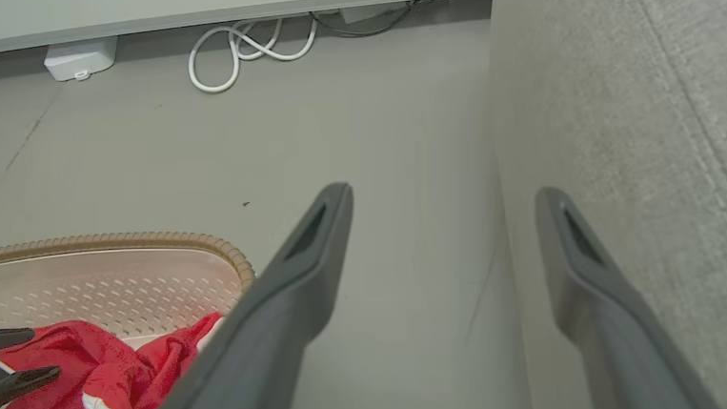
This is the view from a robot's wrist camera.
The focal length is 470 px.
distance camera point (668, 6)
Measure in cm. 15.3 centimeters
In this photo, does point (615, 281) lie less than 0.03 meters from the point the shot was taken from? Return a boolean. False
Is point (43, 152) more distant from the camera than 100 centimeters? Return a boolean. False
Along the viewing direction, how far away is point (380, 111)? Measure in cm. 63.5 centimeters
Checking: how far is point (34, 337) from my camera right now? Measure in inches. 14.6 inches
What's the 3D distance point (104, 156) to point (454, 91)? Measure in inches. 18.8 inches
